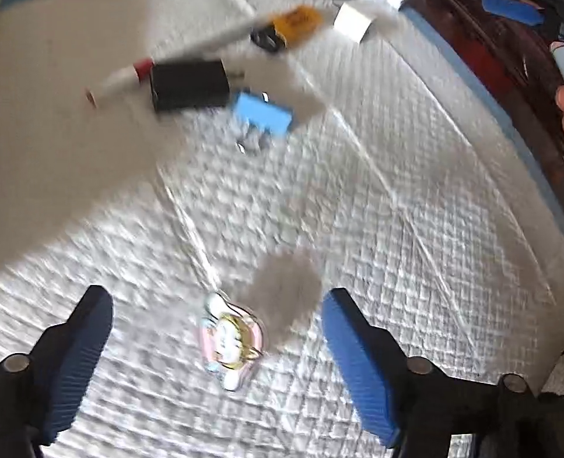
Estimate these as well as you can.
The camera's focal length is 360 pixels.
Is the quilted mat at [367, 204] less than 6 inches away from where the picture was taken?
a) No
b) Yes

a) No

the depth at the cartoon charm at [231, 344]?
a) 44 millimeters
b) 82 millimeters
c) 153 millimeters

c) 153 millimeters

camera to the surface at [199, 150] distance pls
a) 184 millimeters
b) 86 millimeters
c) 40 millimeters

a) 184 millimeters

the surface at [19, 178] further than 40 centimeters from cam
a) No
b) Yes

a) No

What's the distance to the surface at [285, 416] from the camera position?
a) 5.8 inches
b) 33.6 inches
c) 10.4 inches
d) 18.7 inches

a) 5.8 inches

